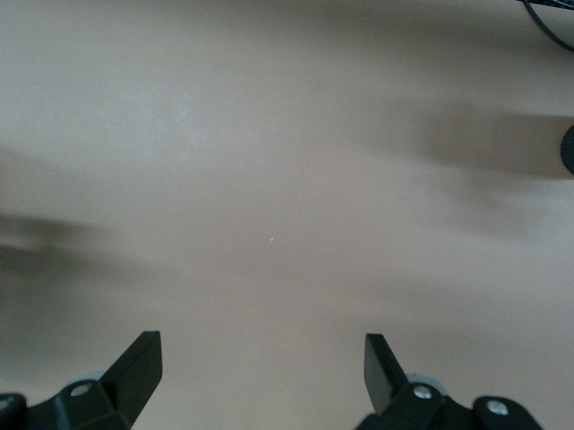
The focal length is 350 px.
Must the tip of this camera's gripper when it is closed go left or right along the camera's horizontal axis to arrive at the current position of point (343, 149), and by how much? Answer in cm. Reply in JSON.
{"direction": "right", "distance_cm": 9.6}

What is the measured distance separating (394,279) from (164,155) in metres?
0.42

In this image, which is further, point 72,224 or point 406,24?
point 72,224

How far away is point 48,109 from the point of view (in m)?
0.56

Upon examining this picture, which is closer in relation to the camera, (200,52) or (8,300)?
(200,52)

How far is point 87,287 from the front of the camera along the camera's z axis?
583mm

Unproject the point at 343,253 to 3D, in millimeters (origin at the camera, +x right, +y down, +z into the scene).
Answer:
(87, 61, 561)

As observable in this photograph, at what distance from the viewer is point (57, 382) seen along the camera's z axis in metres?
0.60

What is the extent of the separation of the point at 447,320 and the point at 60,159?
689 millimetres

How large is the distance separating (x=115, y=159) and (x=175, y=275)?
8.47 inches

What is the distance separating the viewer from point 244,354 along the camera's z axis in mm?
580

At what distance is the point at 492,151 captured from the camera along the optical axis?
21.23 inches

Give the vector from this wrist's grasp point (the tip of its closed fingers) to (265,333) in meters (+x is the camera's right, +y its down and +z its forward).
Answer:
(-0.029, 0.135, 0.412)

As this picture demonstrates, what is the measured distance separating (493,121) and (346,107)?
0.754 feet

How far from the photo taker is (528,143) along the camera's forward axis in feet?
1.76

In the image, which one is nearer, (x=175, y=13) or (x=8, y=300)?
(x=175, y=13)

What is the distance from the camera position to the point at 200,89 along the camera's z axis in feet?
1.81

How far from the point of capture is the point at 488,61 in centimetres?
52.9

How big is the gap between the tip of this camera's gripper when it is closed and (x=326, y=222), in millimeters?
404

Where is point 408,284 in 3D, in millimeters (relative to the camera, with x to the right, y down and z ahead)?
(193, 110, 560)

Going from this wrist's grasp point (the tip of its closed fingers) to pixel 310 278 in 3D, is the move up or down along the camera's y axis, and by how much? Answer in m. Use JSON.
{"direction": "down", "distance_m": 0.041}

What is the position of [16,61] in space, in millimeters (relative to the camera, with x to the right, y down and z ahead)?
(-443, -252, 560)

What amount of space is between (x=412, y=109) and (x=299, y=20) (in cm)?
22.5

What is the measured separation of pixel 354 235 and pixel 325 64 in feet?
0.89

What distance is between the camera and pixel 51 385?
1.966 feet
